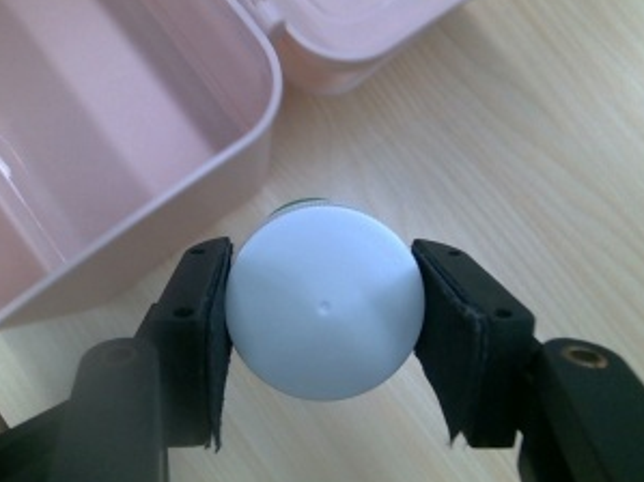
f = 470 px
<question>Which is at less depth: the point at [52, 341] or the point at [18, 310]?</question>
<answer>The point at [18, 310].</answer>
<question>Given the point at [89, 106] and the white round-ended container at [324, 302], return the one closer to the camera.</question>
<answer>The white round-ended container at [324, 302].</answer>
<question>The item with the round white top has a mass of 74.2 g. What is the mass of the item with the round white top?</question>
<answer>Its mass is 74.2 g.</answer>
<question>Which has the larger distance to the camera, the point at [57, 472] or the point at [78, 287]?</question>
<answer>The point at [78, 287].</answer>
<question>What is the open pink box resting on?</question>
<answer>A light wood-grain surface</answer>
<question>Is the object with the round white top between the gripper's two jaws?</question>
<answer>Yes, it is between the two jaws.</answer>
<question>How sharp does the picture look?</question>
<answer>Slightly soft and grainy</answer>
